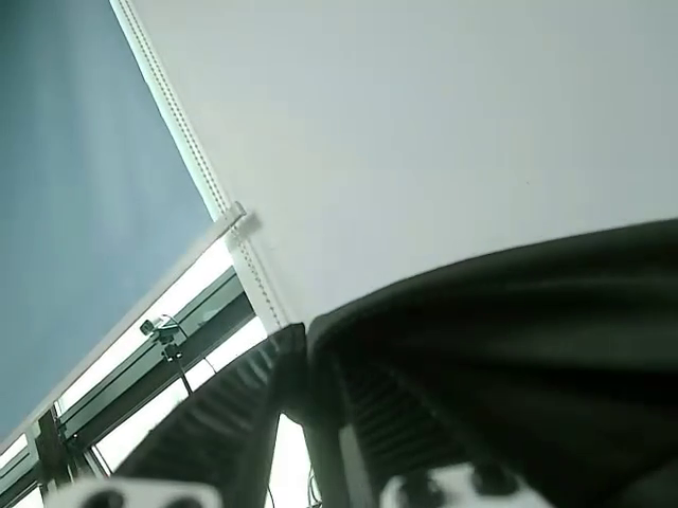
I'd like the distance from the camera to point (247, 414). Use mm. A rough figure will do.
97 millimetres
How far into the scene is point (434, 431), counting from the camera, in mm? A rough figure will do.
90 millimetres
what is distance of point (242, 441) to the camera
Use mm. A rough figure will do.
90 millimetres
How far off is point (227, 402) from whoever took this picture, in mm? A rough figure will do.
99 millimetres
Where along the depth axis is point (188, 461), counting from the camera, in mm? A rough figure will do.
85 millimetres
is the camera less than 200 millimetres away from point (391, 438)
Yep
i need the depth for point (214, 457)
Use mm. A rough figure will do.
86 millimetres
